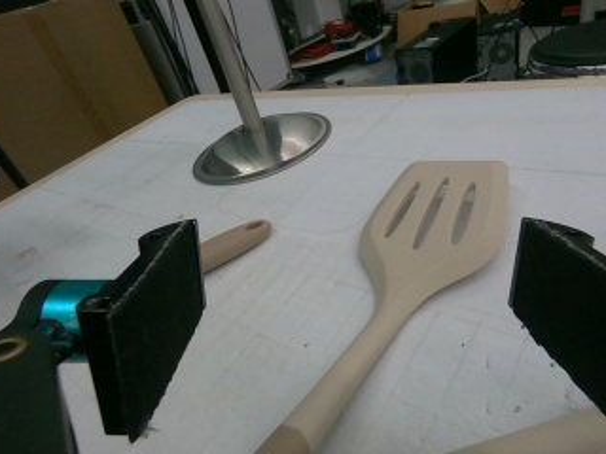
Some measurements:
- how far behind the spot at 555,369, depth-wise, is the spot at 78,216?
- 26 cm.
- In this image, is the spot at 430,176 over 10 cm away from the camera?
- Yes.
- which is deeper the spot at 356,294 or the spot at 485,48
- The spot at 485,48.
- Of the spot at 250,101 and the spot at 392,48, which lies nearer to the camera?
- The spot at 250,101.
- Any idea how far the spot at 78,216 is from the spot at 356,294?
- 33 cm.
